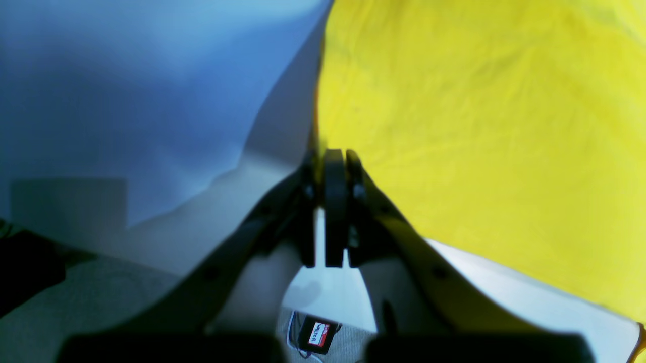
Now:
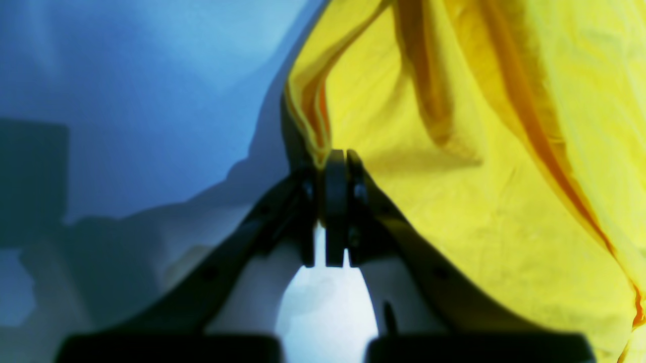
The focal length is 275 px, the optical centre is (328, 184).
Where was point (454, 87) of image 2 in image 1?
out of view
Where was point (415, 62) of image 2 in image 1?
out of view
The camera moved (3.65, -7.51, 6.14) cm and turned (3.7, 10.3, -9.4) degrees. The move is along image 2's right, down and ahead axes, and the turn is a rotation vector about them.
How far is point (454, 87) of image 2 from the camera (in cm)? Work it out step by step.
Match in image 1: out of view, so can't triangulate
Depth ≈ 15.3 cm
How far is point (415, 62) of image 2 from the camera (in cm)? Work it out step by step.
Match in image 1: out of view, so can't triangulate
Depth ≈ 15.3 cm
